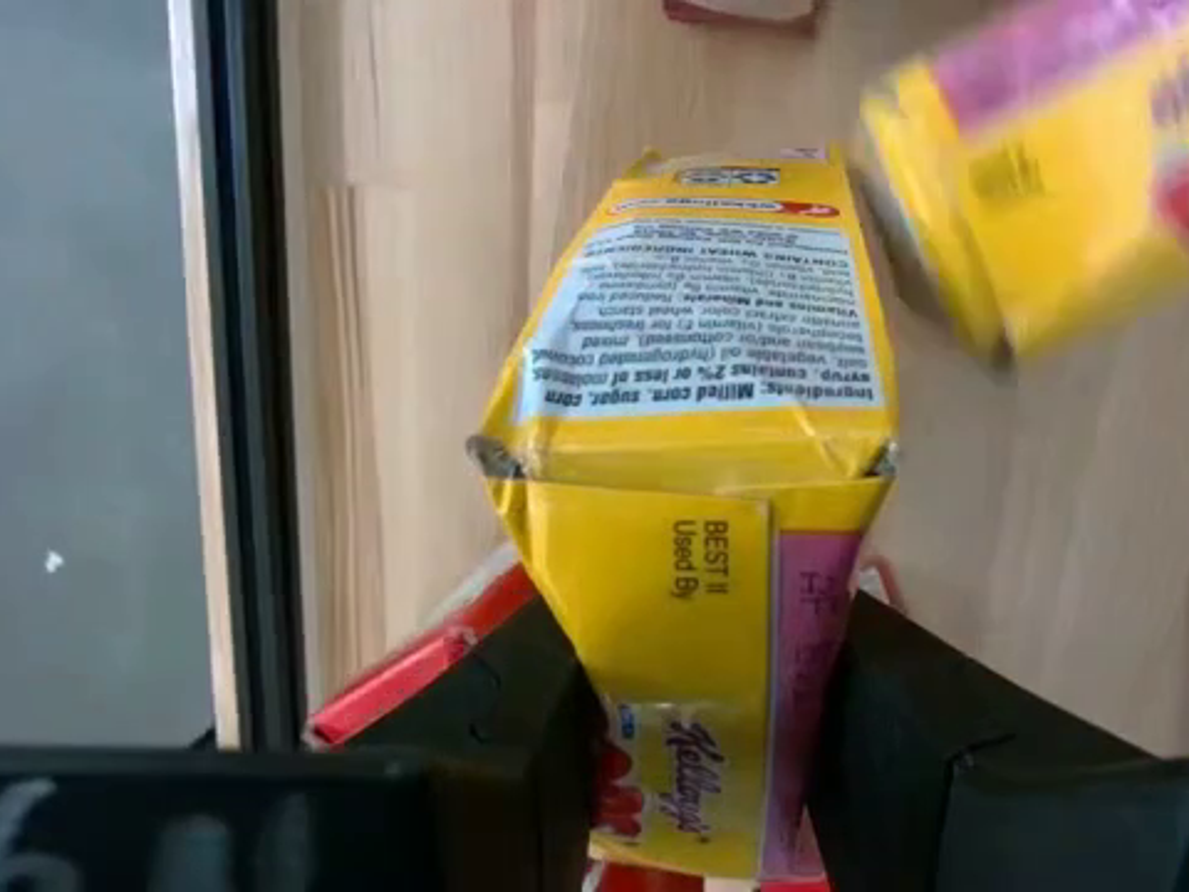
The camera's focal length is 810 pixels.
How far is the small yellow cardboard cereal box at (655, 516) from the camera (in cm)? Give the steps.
Physical size: about 3.1 cm
Edge pixels: (501, 516), (875, 516)
Size in pixels = 875 - 501 = 374 px
Depth = focal length * physical size / size in pixels = 810 * 3.1 / 374 = 6.7 cm
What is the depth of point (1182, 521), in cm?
21.6
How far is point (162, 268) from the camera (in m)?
1.276
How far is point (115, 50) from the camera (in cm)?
121.4
